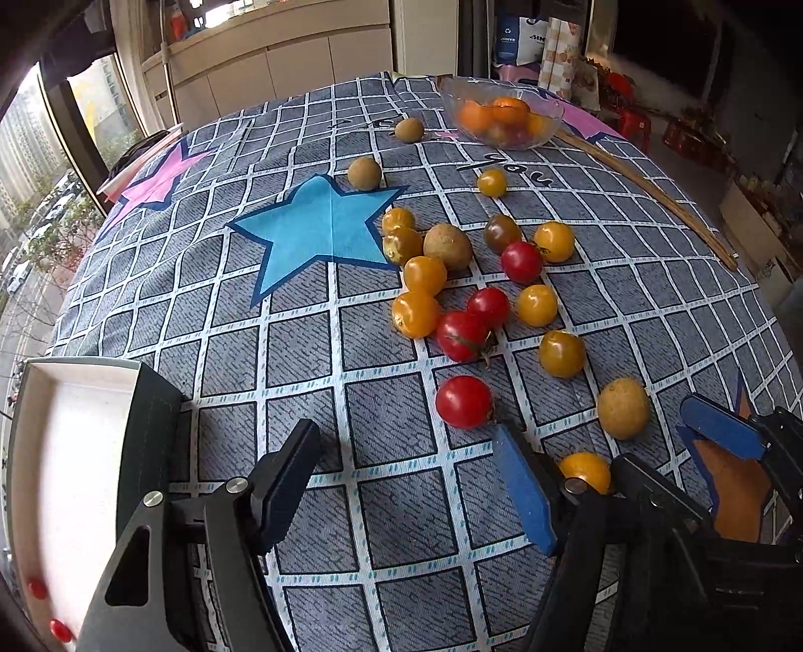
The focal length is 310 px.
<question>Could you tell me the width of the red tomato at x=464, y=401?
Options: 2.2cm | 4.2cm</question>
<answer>2.2cm</answer>
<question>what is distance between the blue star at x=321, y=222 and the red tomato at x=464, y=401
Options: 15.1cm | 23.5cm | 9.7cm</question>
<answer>15.1cm</answer>
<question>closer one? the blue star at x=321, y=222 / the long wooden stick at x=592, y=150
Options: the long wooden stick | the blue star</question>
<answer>the blue star</answer>
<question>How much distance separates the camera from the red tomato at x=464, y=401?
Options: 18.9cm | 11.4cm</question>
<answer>11.4cm</answer>
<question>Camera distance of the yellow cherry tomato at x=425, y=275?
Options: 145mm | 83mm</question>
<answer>145mm</answer>
